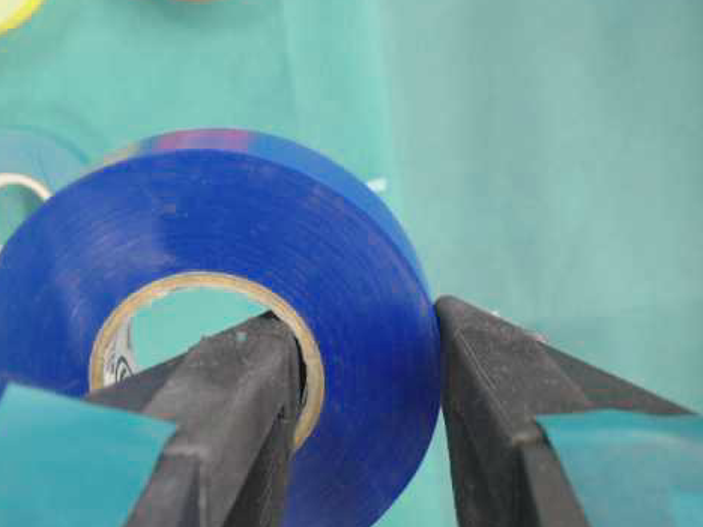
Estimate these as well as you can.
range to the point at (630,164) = 16.2 inches
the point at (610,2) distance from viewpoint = 15.7 inches
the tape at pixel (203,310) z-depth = 15.9 inches
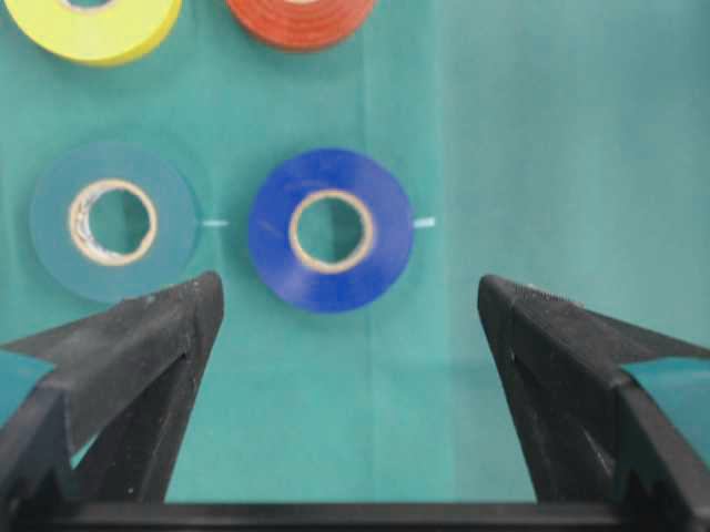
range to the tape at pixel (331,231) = 13.4 inches
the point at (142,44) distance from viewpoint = 12.4 inches
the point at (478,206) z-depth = 13.8 inches
